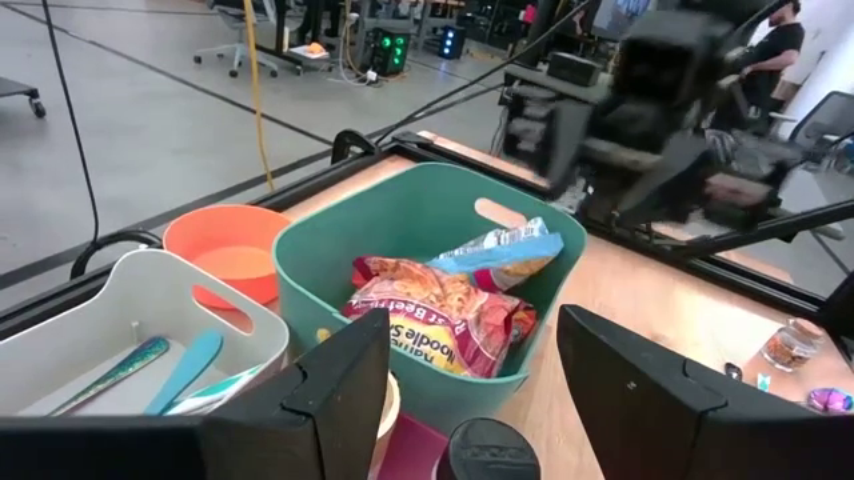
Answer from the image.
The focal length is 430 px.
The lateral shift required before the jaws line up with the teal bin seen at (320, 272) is ten centimetres left.
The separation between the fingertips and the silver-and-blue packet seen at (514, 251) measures twenty-five centimetres.
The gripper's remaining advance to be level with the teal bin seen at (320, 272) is twenty-two centimetres.
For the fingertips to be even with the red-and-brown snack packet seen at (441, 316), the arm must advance sixteen centimetres.
